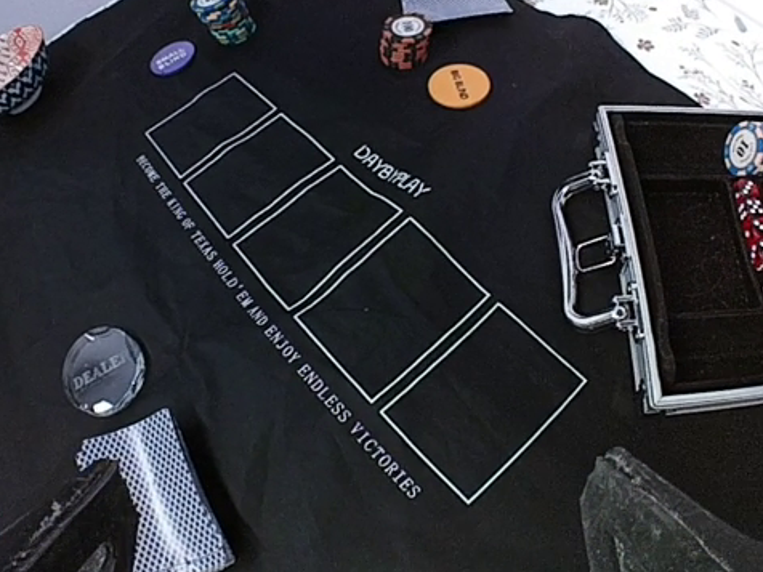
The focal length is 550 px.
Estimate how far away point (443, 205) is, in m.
0.354
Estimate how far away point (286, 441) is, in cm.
28.3
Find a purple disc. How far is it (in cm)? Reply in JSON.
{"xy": [173, 56], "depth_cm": 49.2}
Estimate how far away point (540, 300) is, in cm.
30.7
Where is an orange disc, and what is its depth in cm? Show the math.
Location: (457, 87)
Endpoints: (430, 87), (491, 87)
Size in pixels = 491 - 430 = 61 px
True size: about 4.8 cm
Distance = focal length * true size / size in pixels = 550 * 4.8 / 61 = 43.3 cm
